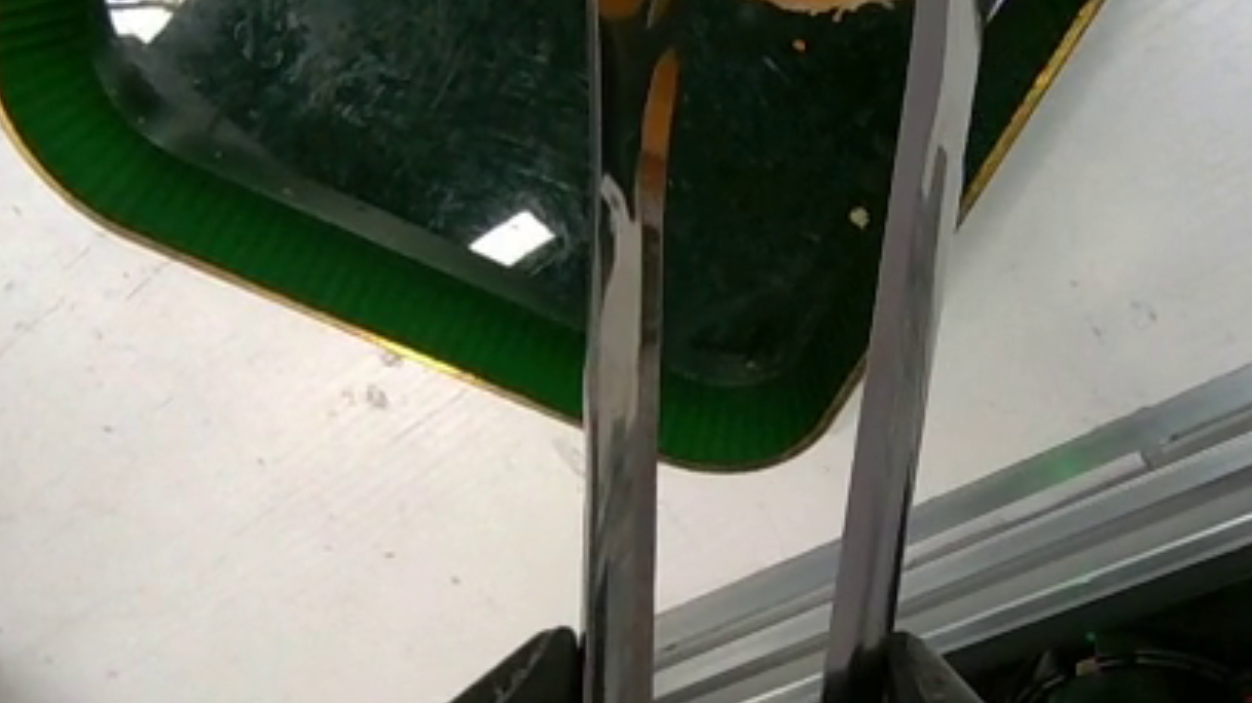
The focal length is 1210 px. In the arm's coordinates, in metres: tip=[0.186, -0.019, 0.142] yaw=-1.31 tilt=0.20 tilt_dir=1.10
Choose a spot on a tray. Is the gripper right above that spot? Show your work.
Tray: at (282, 23)
Spot straight below the gripper: (851, 172)
Gap right in the image ≈ -0.115 m
Gap up in the image ≈ 0.024 m
Image right, in the arm's axes = (cos(yaw), sin(yaw)) = (cos(-1.31), sin(-1.31)) = (0.258, -0.966)
Image up, in the arm's axes = (-sin(yaw), cos(yaw)) = (0.966, 0.258)
Move = gap right · image right + gap up · image up = -0.115 · (0.258, -0.966) + 0.024 · (0.966, 0.258) = (-0.006, 0.117) m
Target = tip + move = (0.186, -0.019) + (-0.006, 0.117) = (0.180, 0.098) m
Distance to move = √((-0.006)² + 0.117²) = 0.117 m
Lined up (within 0.02 m)? 0.117 ≥ 0.02, so no
